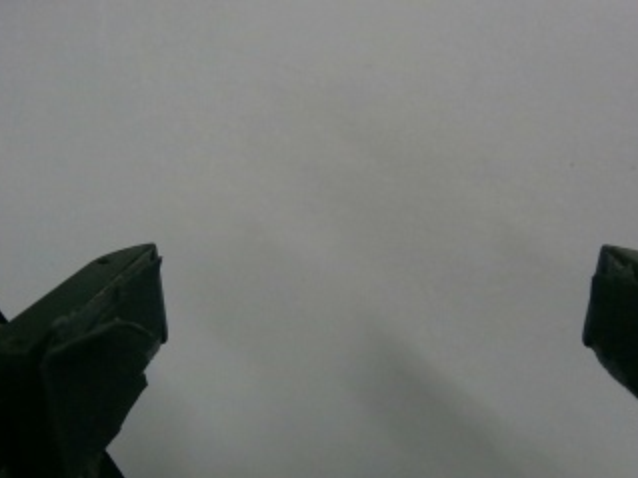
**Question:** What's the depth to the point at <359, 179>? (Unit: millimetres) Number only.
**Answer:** 190

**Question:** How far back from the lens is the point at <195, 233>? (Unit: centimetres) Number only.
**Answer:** 18.3

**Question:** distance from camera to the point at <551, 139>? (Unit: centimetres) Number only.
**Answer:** 19.4

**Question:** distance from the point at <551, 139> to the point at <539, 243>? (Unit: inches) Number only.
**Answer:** 2.2

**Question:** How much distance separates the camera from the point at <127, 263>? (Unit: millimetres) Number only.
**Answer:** 81

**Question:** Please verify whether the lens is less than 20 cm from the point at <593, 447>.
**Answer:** Yes

